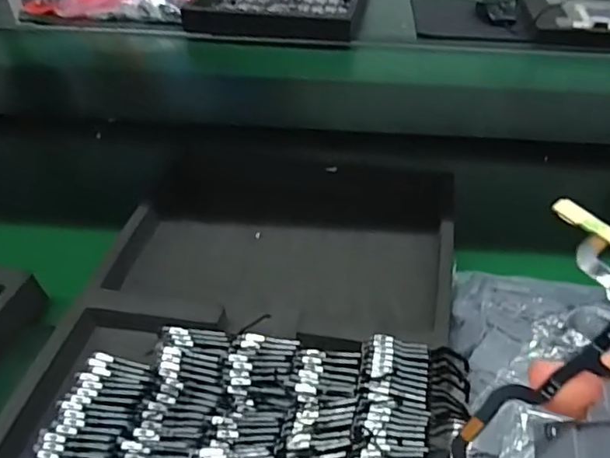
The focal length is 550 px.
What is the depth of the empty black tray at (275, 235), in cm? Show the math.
Edges: (118, 238), (453, 272)
Physical size ~ 31.3 cm
Apparent size = sqrt((453 - 118)**2 + (272 - 238)**2) = 337 px
Distance = focal length * physical size / apparent size = 550 * 31.3 / 337 = 51.1 cm
